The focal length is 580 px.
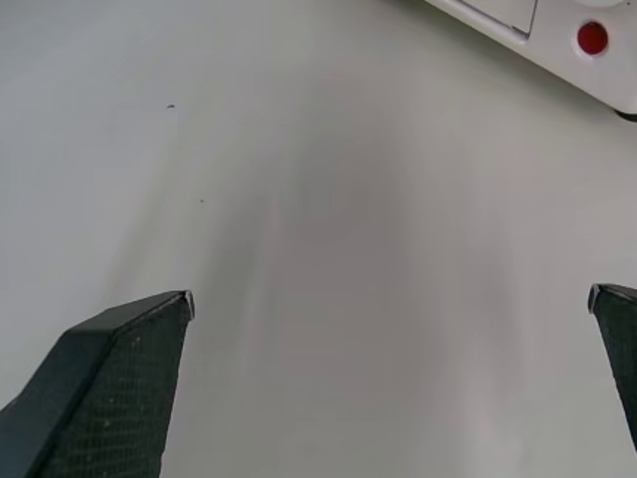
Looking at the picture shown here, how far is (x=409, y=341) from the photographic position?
0.608 ft

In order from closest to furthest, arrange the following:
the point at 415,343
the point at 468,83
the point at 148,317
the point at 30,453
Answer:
the point at 30,453, the point at 148,317, the point at 415,343, the point at 468,83

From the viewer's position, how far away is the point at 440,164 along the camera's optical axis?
23.7cm

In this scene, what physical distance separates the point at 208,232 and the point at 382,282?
6.9 centimetres

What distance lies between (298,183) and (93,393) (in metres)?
0.174

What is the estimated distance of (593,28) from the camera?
214 millimetres

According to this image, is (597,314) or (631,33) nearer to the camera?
(597,314)

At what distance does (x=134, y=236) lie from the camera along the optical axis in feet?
0.737

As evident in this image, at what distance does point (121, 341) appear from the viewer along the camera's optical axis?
0.076m

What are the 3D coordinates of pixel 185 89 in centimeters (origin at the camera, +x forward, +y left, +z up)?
(28.0, 6.2, 7.0)

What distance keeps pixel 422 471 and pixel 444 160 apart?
0.129 metres

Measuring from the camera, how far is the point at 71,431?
0.063 metres

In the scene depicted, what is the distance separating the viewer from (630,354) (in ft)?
0.278

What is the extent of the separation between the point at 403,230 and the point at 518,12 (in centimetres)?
10.4

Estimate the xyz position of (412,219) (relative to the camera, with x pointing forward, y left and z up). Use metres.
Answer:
(0.220, -0.036, 0.008)

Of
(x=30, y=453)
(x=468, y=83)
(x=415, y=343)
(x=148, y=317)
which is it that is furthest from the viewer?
(x=468, y=83)

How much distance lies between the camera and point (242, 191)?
0.236m

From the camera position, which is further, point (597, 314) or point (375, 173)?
point (375, 173)

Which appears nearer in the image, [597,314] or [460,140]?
[597,314]

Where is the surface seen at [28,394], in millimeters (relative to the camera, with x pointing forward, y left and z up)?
(67, 32, -17)

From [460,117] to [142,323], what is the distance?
0.669 feet

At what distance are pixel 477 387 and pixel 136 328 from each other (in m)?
0.122

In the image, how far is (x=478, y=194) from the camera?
0.226 meters
